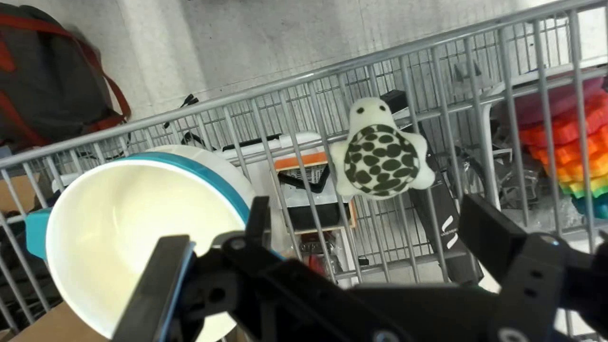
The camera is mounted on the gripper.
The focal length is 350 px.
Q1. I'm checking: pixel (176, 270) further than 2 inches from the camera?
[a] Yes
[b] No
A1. [a]

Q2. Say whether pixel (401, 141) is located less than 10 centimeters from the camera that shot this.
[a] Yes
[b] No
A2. [b]

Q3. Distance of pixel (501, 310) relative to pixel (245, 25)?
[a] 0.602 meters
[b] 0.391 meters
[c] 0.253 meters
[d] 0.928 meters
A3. [d]

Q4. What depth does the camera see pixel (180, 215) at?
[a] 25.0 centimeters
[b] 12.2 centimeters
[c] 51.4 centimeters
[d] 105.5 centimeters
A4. [a]

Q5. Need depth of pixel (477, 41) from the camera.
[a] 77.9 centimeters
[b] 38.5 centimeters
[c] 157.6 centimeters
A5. [a]

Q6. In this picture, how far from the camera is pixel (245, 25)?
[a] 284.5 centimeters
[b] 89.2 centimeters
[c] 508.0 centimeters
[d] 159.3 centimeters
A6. [b]

